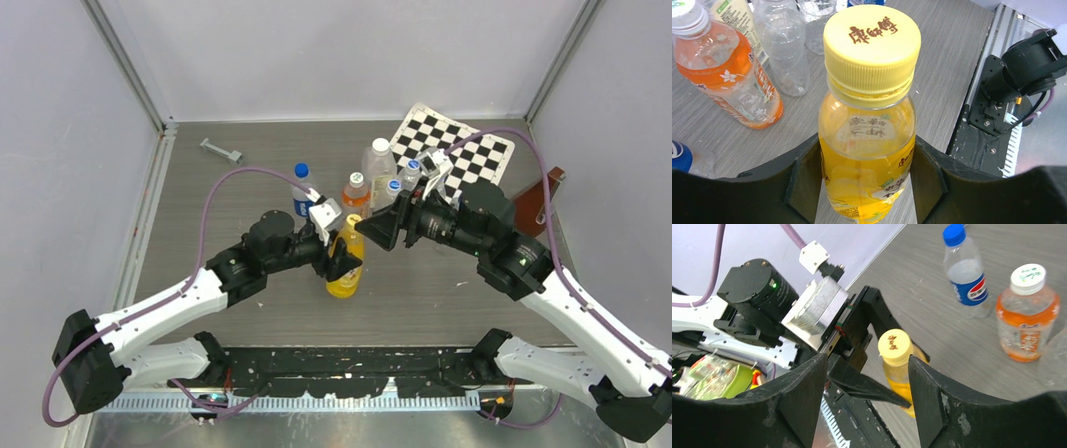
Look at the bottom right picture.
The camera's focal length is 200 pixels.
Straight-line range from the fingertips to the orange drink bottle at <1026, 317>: 22.4 cm.
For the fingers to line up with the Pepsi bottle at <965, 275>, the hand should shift 16.3 cm to the right.
